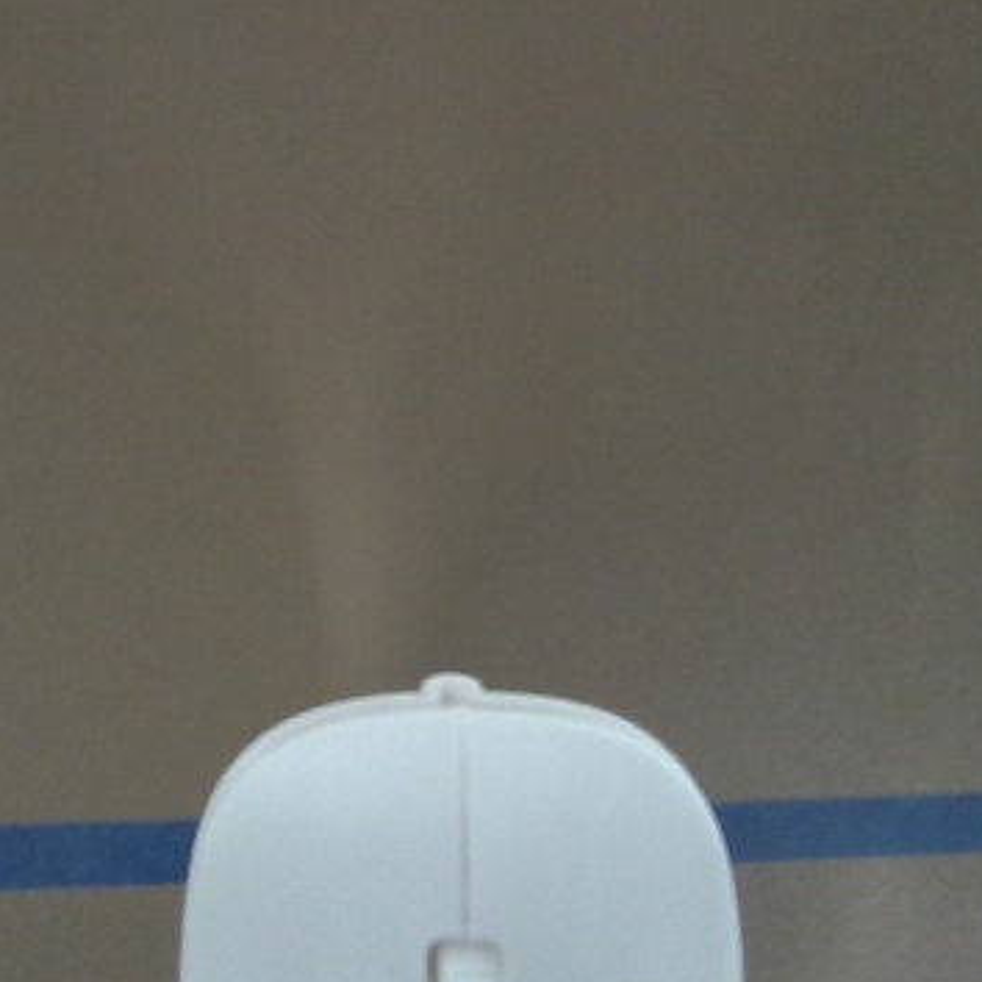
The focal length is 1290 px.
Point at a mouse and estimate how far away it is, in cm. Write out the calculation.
Pixel: (464, 955)
Endpoints: (184, 922), (736, 922)
Size in pixels = 736 - 184 = 552 px
Physical size ~ 5.4 cm
Depth = focal length * physical size / size in pixels = 1290 * 5.4 / 552 = 12.6 cm
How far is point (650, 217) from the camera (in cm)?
17.7
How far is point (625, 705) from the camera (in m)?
0.191
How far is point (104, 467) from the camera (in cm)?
17.5
